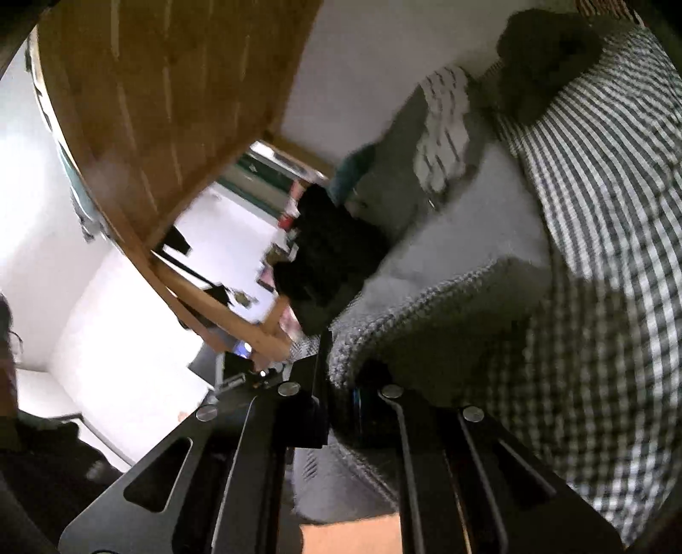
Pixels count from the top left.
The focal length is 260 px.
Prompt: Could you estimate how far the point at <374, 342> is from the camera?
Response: 9.3 cm

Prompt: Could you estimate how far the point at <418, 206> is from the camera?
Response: 59.9 cm

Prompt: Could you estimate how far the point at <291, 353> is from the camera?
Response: 110.7 cm

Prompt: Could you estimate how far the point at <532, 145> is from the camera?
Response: 22.2 cm

